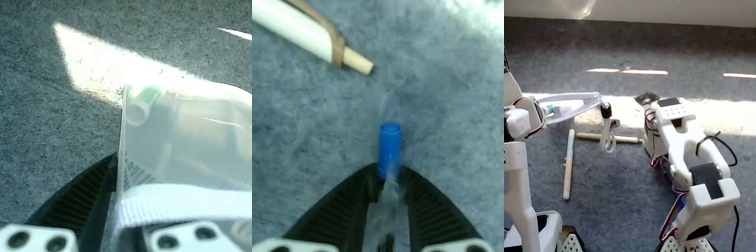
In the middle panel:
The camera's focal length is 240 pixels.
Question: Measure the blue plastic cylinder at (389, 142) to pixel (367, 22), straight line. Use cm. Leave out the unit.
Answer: 5.0

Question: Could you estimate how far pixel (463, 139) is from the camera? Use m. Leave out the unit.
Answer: 0.112

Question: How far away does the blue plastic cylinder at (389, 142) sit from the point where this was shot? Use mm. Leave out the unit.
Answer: 108

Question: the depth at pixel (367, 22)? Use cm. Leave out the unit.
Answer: 8.8

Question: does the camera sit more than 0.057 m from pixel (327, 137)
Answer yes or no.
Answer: yes

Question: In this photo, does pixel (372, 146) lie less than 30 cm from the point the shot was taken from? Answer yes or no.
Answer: yes

